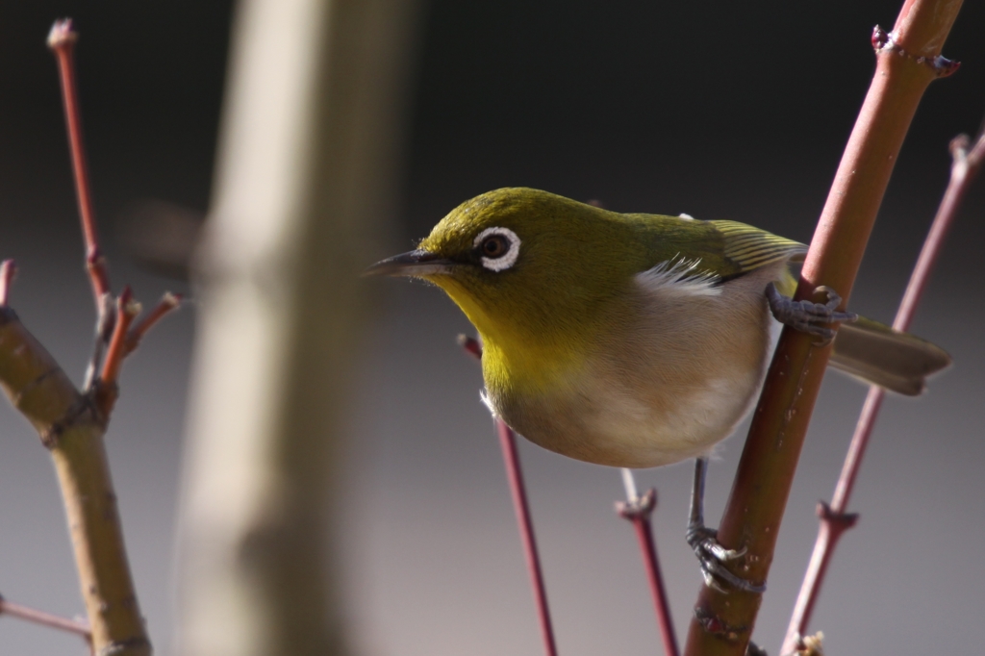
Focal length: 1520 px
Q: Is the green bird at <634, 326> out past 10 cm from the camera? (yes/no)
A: yes
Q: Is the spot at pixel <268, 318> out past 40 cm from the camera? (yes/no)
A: no
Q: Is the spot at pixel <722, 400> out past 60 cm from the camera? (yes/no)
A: no
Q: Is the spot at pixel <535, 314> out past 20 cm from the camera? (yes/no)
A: yes
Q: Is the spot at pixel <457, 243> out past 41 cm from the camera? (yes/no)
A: no
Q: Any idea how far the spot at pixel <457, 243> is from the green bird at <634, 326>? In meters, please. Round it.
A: It's about 0.04 m.
